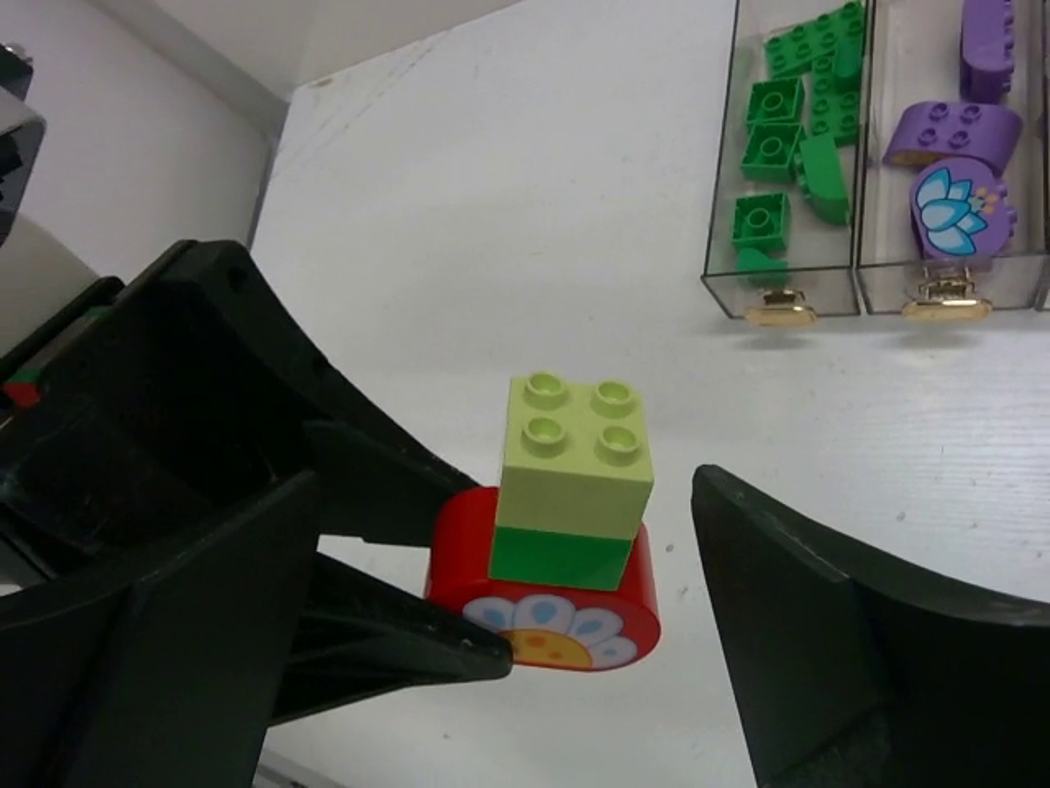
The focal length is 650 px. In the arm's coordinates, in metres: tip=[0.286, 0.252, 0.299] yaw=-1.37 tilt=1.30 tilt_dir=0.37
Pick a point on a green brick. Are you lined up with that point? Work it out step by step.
Green brick: at (578, 467)
Going straight down, the gripper lands at: (777, 584)
Gap right in the picture ≈ 0.021 m (measured parallel to the ground, though from here the point appears left of the landing spot)
Gap up in the picture ≈ -0.001 m
Picture right, in the arm's axes = (cos(yaw), sin(yaw)) = (cos(-1.37), sin(-1.37)) = (0.199, -0.980)
Picture up, in the arm's axes = (-sin(yaw), cos(yaw)) = (0.980, 0.199)
Move = gap right × picture right + gap up × picture up = 0.021 × (0.199, -0.980) + (-0.001) × (0.980, 0.199) = (0.003, -0.021) m
New position = tip + move = (0.286, 0.252) + (0.003, -0.021) = (0.289, 0.231) m
Distance to move = √(0.003² + (-0.021)²) = 0.021 m
Lined up (within 0.02 m)? 0.021 ≥ 0.02, so no
